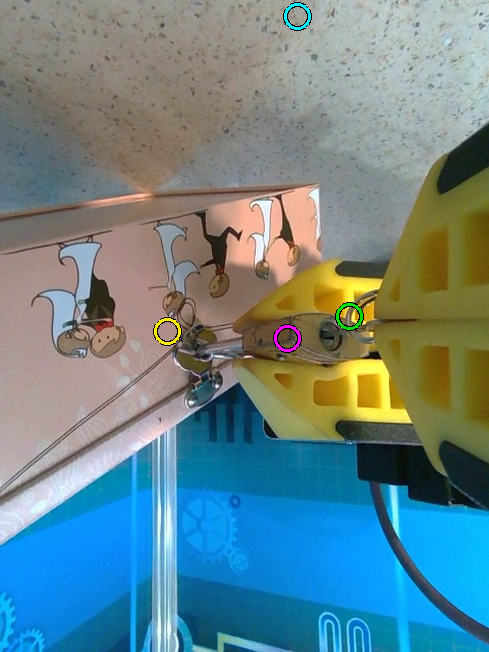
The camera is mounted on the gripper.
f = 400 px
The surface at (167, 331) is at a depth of 6.0in.
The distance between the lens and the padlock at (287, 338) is 4.2in.
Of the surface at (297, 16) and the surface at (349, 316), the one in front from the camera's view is the surface at (349, 316).
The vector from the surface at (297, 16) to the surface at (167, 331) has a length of 5.8in.
